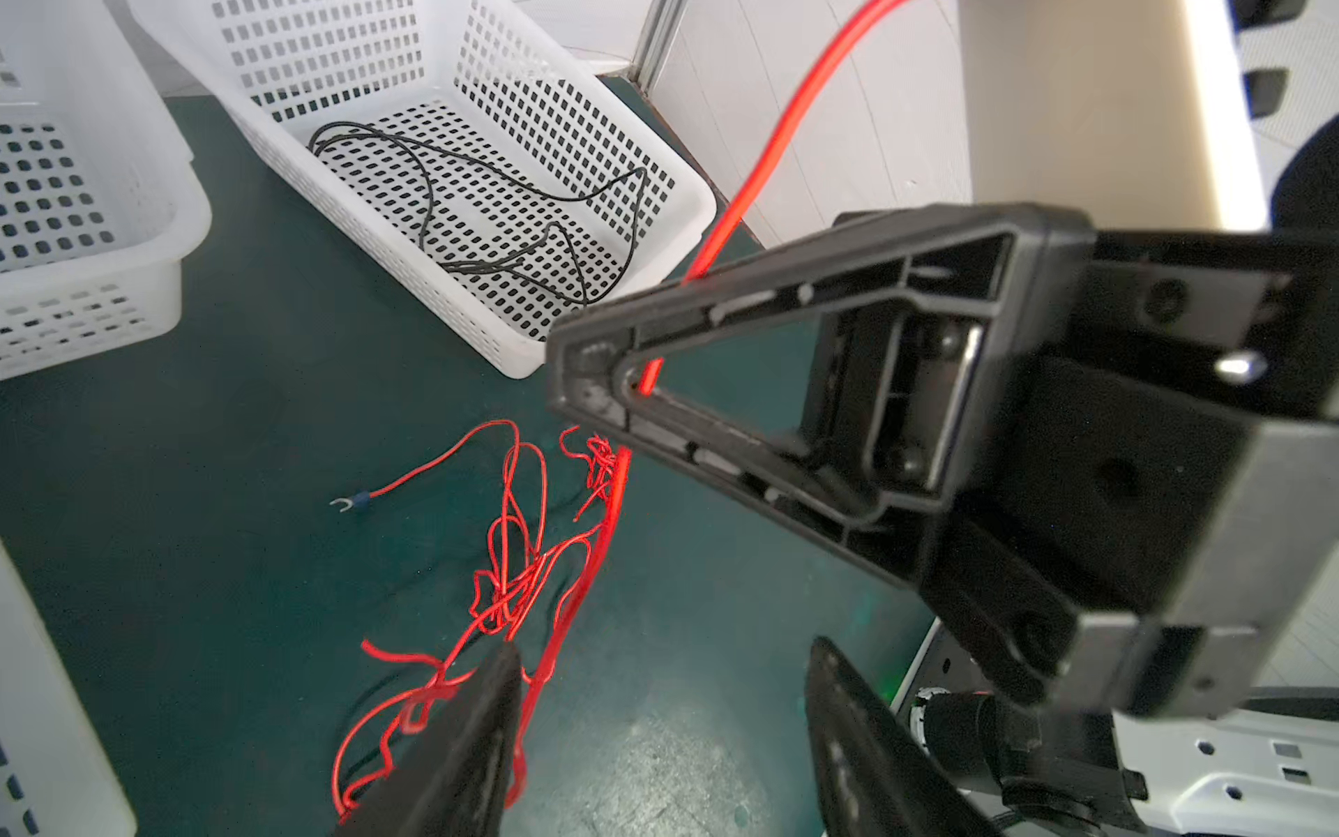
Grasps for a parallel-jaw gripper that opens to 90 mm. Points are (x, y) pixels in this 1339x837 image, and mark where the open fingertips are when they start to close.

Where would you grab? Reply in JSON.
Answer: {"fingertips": [[589, 508], [590, 662]]}

